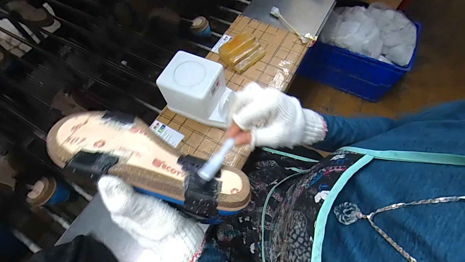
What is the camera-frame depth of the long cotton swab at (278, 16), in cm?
60.3
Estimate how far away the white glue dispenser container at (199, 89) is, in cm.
45.7
